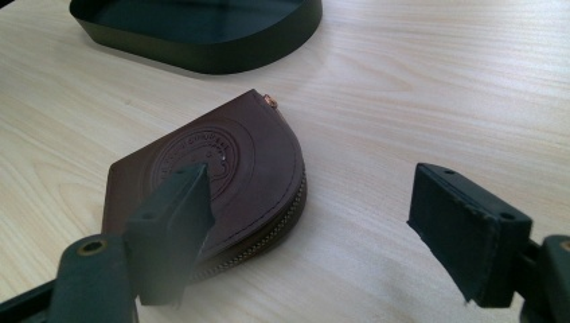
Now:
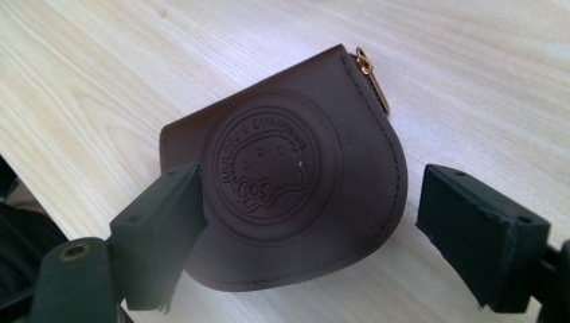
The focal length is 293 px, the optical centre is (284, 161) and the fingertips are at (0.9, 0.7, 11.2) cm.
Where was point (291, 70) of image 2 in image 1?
[219, 107]
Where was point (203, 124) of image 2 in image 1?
[148, 150]
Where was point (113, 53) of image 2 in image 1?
[79, 131]
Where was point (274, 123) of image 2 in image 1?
[205, 137]
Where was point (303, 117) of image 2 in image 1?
[227, 130]
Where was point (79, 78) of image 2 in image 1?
[41, 152]
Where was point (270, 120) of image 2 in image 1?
[202, 136]
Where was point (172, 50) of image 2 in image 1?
[132, 124]
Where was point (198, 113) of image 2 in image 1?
[145, 146]
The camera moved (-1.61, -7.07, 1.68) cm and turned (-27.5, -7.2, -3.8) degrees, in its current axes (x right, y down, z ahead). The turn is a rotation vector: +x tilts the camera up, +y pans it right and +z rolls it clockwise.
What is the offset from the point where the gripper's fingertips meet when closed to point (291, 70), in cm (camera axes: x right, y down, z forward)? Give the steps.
In image 1: (219, 107)
Lens distortion: small
Without the rotation = (219, 107) rotated by (27.5, 7.2, 3.8) degrees = (256, -68)
Shift in y = -68 - 70 = -138 px
Pixels from centre = -68 - 161 = -229 px
Depth = (focal length * move down - pixels from centre * move ahead) / shift = (293 * (-7.07) - (-229) * 1.68) / (-138) = (-2071.51 - (-384.72)) / (-138) = -1686.79 / (-138) = 12.2 cm
Right of the camera = (x - centre x) * depth / focal length = (291 - 284) * 12.2 / 293 = 0.3 cm
Down from the camera = (y - centre y) * depth / focal length = (70 - 161) * 12.2 / 293 = -3.8 cm
Offset = (right, down, depth) - fingertips = (0.3, -3.8, 12.2) - (0.9, 0.7, 11.2) = (-0.6, -4.5, 1.0) cm
Is that point where the fingertips would close? no
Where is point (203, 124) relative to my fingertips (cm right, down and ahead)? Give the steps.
In image 1: (148, 150)
Lens distortion: small
Without the rotation = (148, 150) rotated by (27.5, 7.2, 3.8) degrees = (180, -10)
Shift in y = -10 - 124 = -134 px
Pixels from centre = -10 - 161 = -171 px
Depth = (focal length * move down - pixels from centre * move ahead) / shift = (293 * (-7.07) - (-171) * 1.68) / (-134) = (-2071.51 - (-287.28)) / (-134) = -1784.23 / (-134) = 13.3 cm
Right of the camera = (x - centre x) * depth / focal length = (203 - 284) * 13.3 / 293 = -3.7 cm
Down from the camera = (y - centre y) * depth / focal length = (124 - 161) * 13.3 / 293 = -1.7 cm
Offset = (right, down, depth) - fingertips = (-3.7, -1.7, 13.3) - (0.9, 0.7, 11.2) = (-4.6, -2.4, 2.1) cm
Is that point where the fingertips would close? no
